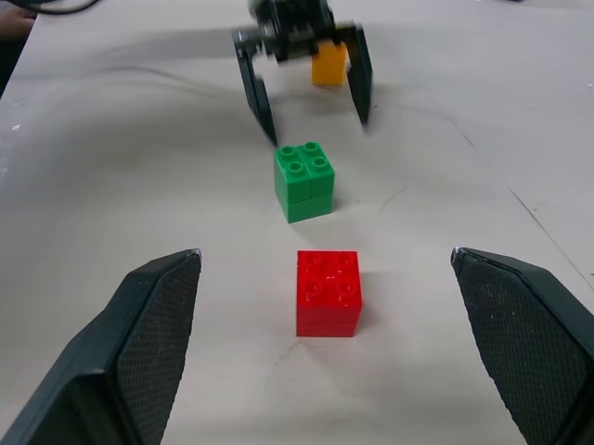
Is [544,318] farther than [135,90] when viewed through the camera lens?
No

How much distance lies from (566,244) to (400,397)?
14.9 centimetres

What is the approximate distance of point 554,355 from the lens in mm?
63

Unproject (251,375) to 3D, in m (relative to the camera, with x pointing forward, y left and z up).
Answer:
(0.173, 0.019, -0.072)

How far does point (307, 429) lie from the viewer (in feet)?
0.517

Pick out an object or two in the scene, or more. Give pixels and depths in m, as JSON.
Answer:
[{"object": "yellow-orange cube", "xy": [327, 65], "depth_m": 0.329}]

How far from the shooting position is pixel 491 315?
8.3 centimetres

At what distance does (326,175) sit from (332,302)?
3.30 inches

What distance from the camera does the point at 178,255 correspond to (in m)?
0.092

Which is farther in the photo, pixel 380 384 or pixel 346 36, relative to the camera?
pixel 346 36

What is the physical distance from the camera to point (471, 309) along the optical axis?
0.092 m

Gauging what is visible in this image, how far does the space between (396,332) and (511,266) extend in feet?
0.377

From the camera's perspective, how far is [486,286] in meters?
0.085

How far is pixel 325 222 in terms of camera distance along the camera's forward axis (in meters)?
0.236

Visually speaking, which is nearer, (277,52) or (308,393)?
(308,393)

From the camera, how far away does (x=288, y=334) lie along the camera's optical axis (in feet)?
0.611

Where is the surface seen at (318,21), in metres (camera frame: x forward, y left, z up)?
(0.273, -0.020, 0.151)
